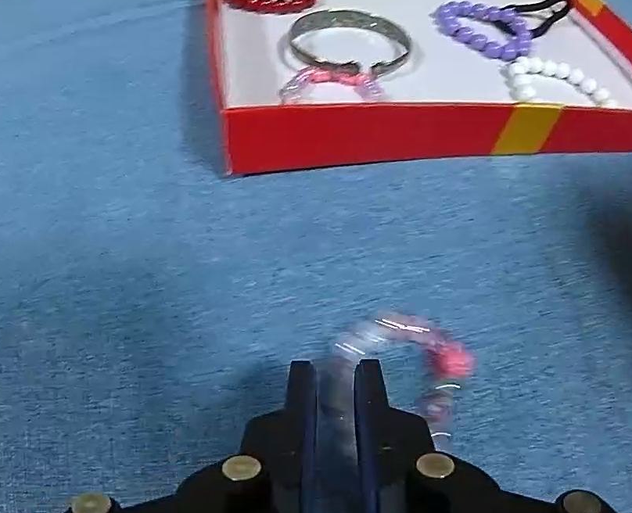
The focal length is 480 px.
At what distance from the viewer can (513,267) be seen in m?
0.164

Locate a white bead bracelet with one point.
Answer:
[558,81]

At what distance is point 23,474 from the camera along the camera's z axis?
11.5 cm

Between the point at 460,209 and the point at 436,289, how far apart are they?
0.038 metres

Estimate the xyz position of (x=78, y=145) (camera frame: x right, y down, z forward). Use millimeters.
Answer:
(-107, -49, 193)

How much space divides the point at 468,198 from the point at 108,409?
150 mm

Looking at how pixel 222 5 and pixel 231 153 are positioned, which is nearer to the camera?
pixel 231 153

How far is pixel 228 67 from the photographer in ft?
0.726

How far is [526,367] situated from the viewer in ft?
0.471

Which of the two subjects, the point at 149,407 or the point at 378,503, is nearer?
the point at 378,503

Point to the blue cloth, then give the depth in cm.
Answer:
[14, 262], 15.6 cm

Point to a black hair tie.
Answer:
(554, 4)

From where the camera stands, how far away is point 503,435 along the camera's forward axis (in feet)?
0.431

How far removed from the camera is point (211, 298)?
0.153m

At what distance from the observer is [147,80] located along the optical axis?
0.730ft

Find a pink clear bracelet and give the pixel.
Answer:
(328,86)

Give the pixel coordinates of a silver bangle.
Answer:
[350,44]

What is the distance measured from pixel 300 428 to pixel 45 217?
0.139m

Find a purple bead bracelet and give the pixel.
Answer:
[484,26]

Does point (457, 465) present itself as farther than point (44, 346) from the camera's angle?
No

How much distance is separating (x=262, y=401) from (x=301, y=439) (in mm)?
49

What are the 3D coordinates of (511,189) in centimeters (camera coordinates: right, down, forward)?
(8.1, -2.8, 18.6)

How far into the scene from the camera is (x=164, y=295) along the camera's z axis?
15.3 centimetres
